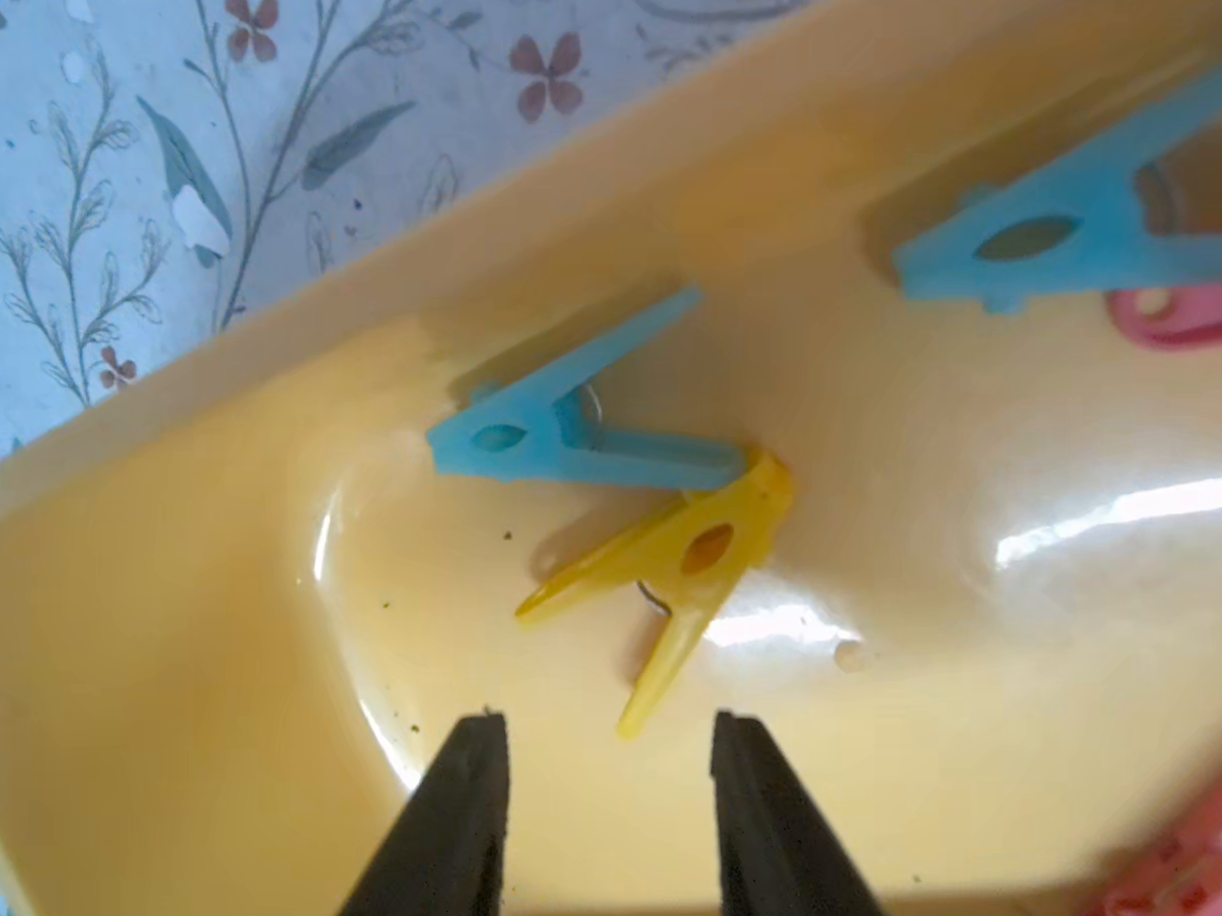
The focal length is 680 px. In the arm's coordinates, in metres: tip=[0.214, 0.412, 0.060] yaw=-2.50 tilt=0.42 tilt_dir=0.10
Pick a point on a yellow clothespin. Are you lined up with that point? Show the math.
Yellow clothespin: at (707, 552)
Spot straight below the gripper: (678, 618)
Gap right in the picture ≈ 0.006 m
Gap up in the picture ≈ 0.016 m
Picture right, in the arm's axes = (cos(yaw), sin(yaw)) = (cos(-2.50), sin(-2.50)) = (-0.801, -0.598)
Picture up, in the arm's axes = (-sin(yaw), cos(yaw)) = (0.598, -0.801)
Move = gap right × picture right + gap up × picture up = 0.006 × (-0.801, -0.598) + 0.016 × (0.598, -0.801) = (0.005, -0.016) m
New position = tip + move = (0.214, 0.412) + (0.005, -0.016) = (0.219, 0.396) m
Length of the move = √(0.005² + (-0.016)²) = 0.017 m
Lined up (within 0.02 m)? 0.017 < 0.02, so yes
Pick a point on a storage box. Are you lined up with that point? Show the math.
Storage box: at (115, 621)
Spot straight below the gripper: (678, 618)
Gap right in the picture ≈ -0.091 m
Gap up in the picture ≈ 0.004 m
Picture right, in the arm's axes = (cos(yaw), sin(yaw)) = (cos(-2.50), sin(-2.50)) = (-0.801, -0.598)
Picture up, in the arm's axes = (-sin(yaw), cos(yaw)) = (0.598, -0.801)
Move = gap right × picture right + gap up × picture up = -0.091 × (-0.801, -0.598) + 0.004 × (0.598, -0.801) = (0.075, 0.051) m
New position = tip + move = (0.214, 0.412) + (0.075, 0.051) = (0.289, 0.463) m
Length of the move = √(0.075² + 0.051²) = 0.091 m
Lined up (within 0.02 m)? 0.091 ≥ 0.02, so no
